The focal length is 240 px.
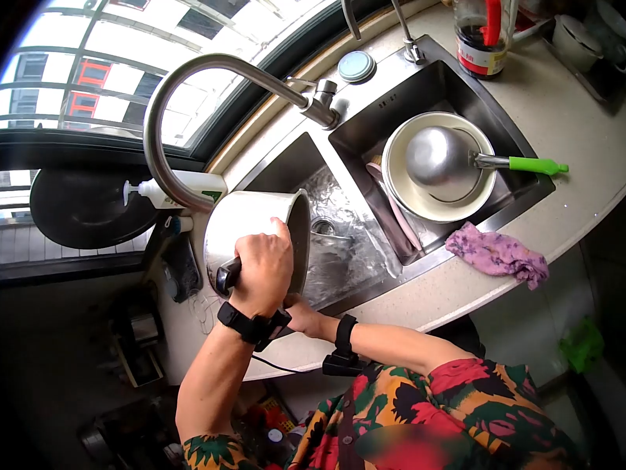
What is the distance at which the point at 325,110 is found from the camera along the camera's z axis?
1.390 ft

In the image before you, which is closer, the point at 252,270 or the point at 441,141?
the point at 252,270

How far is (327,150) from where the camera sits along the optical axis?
480 mm

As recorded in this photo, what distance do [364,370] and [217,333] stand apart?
22.6 cm

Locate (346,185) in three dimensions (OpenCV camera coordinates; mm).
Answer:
(66, -98, 466)

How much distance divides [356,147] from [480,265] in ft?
1.43

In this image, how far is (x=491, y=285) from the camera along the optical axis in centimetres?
32.1

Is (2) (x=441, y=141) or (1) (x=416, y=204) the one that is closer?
(2) (x=441, y=141)

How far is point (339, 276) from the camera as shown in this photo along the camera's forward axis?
0.68 m

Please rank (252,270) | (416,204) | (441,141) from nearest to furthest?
(252,270)
(441,141)
(416,204)

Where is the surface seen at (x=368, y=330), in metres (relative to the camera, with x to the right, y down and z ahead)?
(0.080, 0.141, 0.328)

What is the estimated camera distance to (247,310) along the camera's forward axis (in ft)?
0.83

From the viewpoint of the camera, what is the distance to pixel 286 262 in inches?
11.98

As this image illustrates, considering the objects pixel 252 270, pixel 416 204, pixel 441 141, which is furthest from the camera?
pixel 416 204

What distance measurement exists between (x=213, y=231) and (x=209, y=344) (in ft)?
0.71

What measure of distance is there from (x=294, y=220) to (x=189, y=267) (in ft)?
1.41

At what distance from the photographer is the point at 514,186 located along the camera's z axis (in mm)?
392

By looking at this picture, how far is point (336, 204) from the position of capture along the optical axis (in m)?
0.68

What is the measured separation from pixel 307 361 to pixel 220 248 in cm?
34.5

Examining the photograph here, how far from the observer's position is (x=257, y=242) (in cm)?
29.4

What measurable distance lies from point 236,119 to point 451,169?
1.654 ft

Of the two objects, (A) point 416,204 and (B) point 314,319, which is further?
(A) point 416,204

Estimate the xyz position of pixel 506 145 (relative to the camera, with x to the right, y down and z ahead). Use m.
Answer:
(0.381, -0.181, 0.337)
